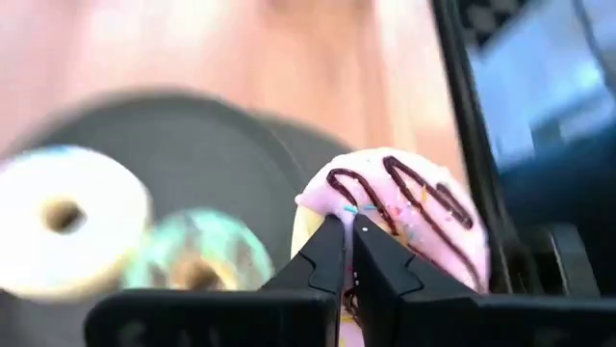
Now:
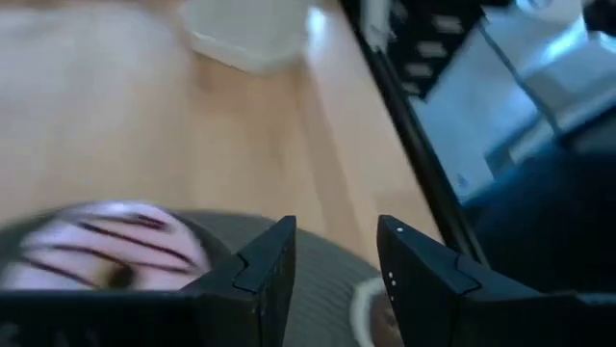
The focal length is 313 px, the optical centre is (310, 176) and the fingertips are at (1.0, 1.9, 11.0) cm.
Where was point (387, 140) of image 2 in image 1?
[436, 83]
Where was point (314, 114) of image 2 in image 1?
[371, 45]
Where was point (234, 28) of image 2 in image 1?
out of view
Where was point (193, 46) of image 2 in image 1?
out of view
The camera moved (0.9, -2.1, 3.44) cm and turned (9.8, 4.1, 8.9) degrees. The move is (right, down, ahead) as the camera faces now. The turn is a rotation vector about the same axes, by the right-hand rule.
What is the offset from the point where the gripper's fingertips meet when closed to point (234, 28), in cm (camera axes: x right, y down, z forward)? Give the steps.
In image 1: out of view, so can't triangulate
Depth ≈ 28.4 cm
Right of the camera ≈ -7.0 cm
Down from the camera ≈ -13.6 cm
From the fingertips = (right, down, depth) - fingertips = (-7.0, -13.6, 28.4) - (1.0, 1.9, 11.0) = (-8.0, -15.5, 17.4) cm
If I closed now, would that point be between the fingertips? no
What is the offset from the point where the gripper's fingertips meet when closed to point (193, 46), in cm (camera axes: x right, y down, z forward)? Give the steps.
In image 1: out of view, so can't triangulate
Depth ≈ 29.4 cm
Right of the camera = (x - centre x) * depth / focal length = (193 - 310) * 29.4 / 313 = -11.0 cm
Down from the camera = (y - centre y) * depth / focal length = (46 - 176) * 29.4 / 313 = -12.2 cm
From the fingertips = (right, down, depth) - fingertips = (-11.0, -12.2, 29.4) - (1.0, 1.9, 11.0) = (-12.0, -14.1, 18.4) cm
If I closed now, would that point be between the fingertips? no
